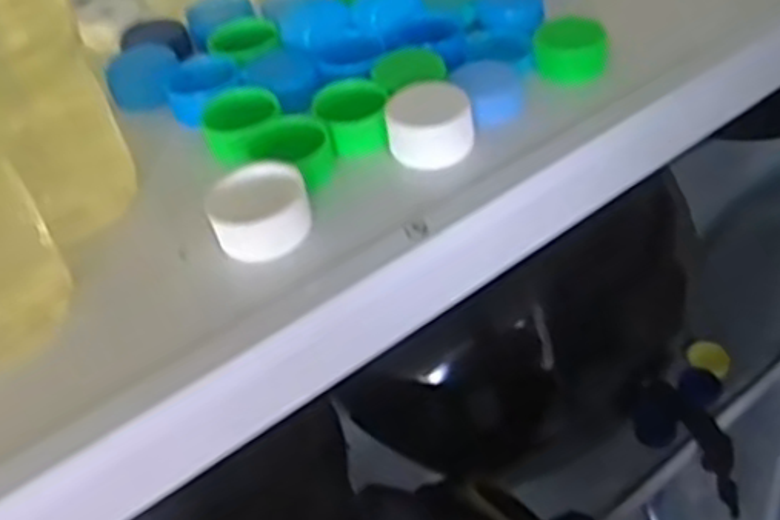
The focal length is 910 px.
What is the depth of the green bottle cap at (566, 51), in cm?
40.0
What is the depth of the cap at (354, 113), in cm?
37.0
